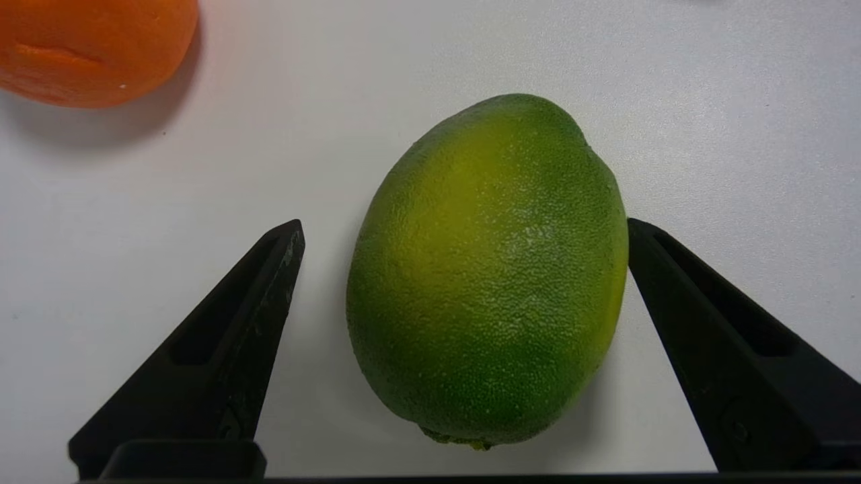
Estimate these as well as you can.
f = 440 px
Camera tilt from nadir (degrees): 7
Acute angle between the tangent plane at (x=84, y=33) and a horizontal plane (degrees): 81
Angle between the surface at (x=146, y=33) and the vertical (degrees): 1
